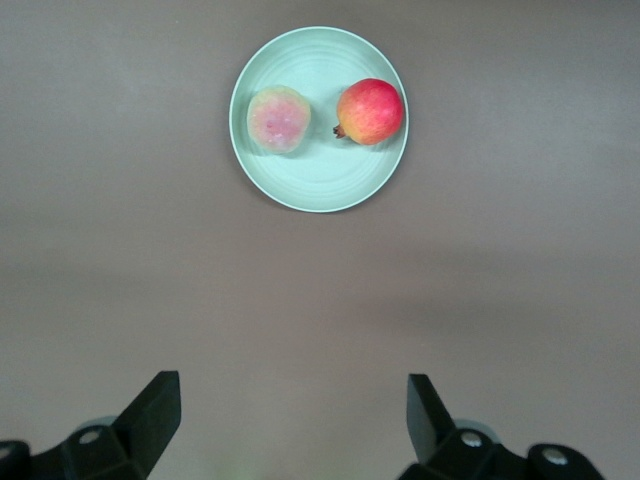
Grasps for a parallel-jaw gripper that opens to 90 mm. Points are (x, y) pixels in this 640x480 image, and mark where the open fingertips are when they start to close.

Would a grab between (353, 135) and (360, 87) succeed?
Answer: No

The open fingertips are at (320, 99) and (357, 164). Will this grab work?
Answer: No

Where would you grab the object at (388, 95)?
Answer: [[348, 80], [387, 144]]

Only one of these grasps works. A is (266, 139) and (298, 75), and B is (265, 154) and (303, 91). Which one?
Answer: B

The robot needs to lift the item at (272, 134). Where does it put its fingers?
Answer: [[254, 147], [303, 91]]

